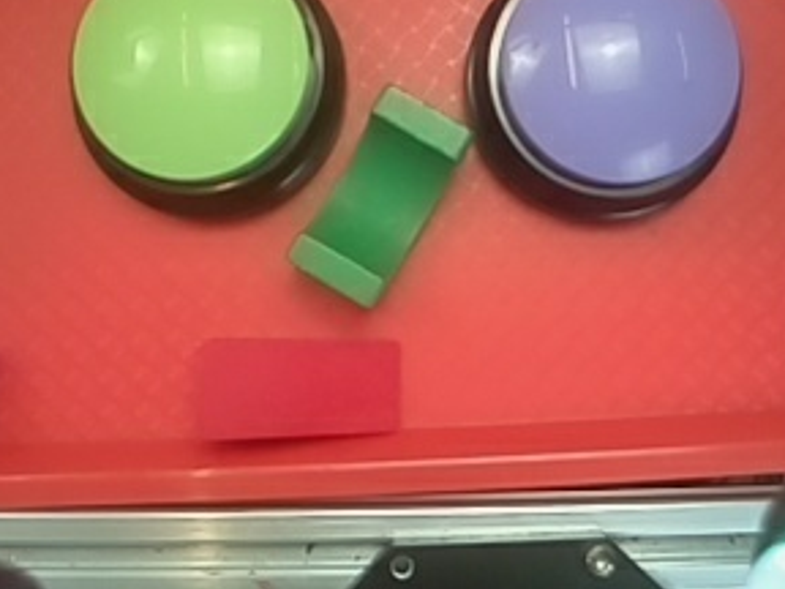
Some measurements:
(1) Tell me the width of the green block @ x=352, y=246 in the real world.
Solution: Close to 3cm.
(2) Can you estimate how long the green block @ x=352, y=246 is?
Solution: Best guess, 6cm.
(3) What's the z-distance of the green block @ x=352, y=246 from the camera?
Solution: That's 27cm.
